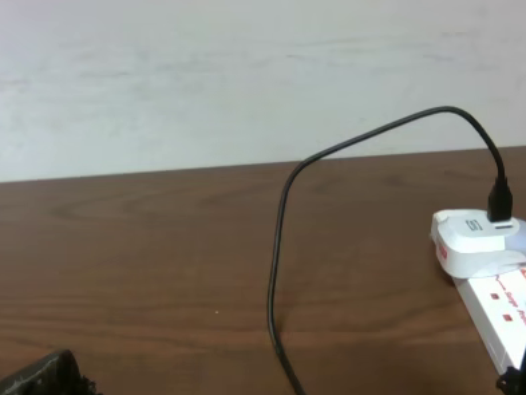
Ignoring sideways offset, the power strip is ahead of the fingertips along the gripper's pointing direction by 178 mm.
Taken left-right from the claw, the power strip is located 160 mm to the right.
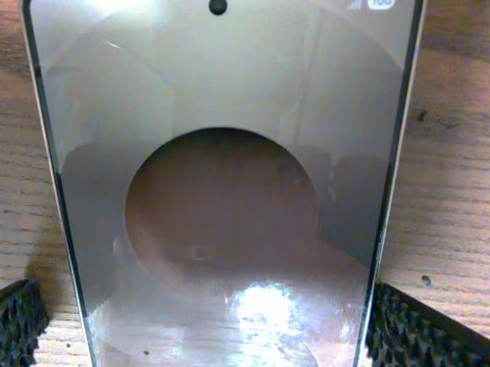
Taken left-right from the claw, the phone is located 4 mm to the right.
